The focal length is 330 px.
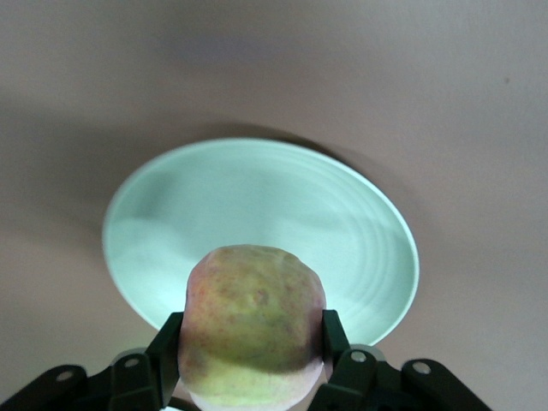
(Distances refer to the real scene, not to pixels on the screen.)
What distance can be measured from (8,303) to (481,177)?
443mm

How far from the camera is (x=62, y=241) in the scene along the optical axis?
0.279 meters

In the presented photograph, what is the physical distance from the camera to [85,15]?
0.177 metres

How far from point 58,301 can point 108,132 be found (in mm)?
212

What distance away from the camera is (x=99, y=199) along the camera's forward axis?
0.248 metres

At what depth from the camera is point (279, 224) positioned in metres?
0.235

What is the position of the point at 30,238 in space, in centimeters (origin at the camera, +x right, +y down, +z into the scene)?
(-21.0, 2.7, 28.1)

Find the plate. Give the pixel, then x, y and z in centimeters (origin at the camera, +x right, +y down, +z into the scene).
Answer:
(257, 197), at (-1.3, -0.6, 22.4)

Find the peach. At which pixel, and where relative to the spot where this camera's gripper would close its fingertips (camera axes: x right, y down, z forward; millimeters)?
(253,321), offset (2, -17, -40)

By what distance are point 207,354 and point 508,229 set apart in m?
0.213

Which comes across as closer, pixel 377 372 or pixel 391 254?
pixel 377 372

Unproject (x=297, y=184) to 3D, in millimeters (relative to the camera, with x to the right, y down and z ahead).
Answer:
(14, -14, 215)

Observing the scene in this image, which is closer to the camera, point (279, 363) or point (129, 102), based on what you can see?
point (279, 363)

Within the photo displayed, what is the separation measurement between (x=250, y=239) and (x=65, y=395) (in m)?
0.156

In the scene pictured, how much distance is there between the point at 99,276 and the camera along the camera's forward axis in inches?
11.81

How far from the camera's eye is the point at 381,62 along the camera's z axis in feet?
0.573

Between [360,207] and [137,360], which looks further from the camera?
[360,207]

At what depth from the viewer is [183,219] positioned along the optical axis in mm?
239

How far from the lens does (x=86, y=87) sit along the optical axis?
0.656ft
